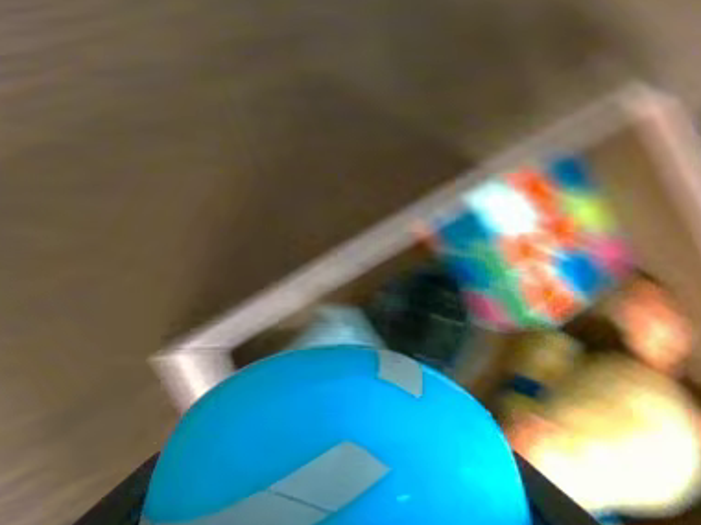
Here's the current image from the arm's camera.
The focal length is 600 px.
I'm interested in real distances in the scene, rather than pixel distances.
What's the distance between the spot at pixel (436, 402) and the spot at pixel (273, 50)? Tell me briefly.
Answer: That's roughly 23.1 centimeters.
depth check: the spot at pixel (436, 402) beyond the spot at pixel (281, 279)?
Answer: Nope
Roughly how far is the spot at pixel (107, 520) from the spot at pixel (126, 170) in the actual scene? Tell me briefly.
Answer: Straight line: 19.6 centimeters.
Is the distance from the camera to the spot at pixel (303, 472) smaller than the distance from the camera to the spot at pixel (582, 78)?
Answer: Yep
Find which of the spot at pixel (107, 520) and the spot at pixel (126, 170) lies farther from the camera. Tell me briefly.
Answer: I think the spot at pixel (126, 170).
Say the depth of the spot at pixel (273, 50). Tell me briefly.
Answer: Estimated at 27.3 centimeters.
